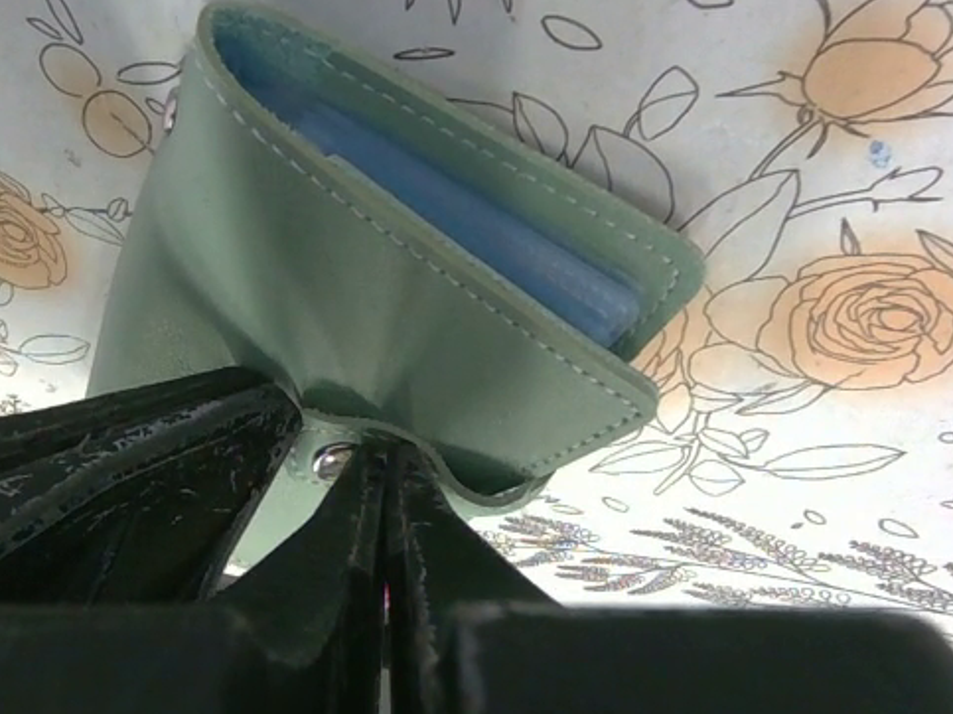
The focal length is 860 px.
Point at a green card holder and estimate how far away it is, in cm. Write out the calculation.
Position in the image: (293, 279)
Edges: (136, 213), (596, 448)
Size in the image = sqrt((596 - 136)^2 + (448 - 213)^2) = 517 px
Real size ≈ 8.1 cm
Depth = focal length * real size / size in the image = 860 * 8.1 / 517 = 13.5 cm
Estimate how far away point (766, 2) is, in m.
0.093
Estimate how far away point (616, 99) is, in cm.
10.6
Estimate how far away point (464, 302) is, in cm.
11.8
